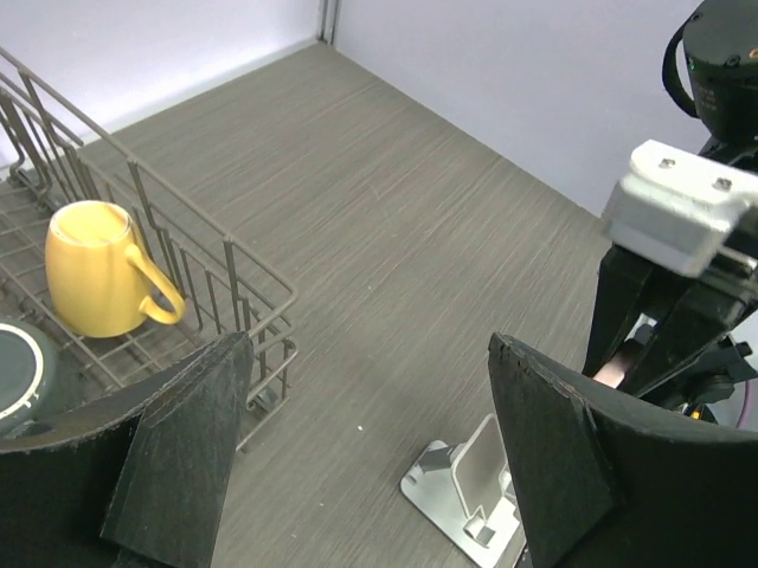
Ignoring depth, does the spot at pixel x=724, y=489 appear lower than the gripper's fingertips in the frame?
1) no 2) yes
2
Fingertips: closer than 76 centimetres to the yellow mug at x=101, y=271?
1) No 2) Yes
2
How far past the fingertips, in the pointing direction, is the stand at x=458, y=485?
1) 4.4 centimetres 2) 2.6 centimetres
2
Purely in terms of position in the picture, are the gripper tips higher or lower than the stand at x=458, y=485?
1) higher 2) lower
1
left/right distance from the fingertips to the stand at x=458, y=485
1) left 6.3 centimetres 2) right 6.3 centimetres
2
